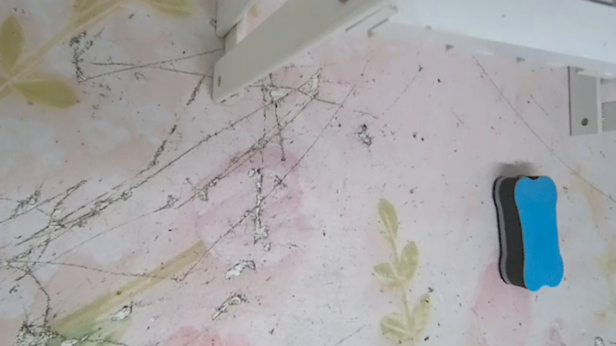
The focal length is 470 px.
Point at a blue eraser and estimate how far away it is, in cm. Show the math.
Location: (524, 195)
Edges: (500, 235), (557, 231)
Apparent size = √((557 - 500)² + (235 - 231)²) = 57 px
True size ≈ 3.9 cm
Distance from the camera = focal length · true size / apparent size = 470 · 3.9 / 57 = 32.2 cm
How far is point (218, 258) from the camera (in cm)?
26.0
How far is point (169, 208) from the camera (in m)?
0.252
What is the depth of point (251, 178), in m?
0.270
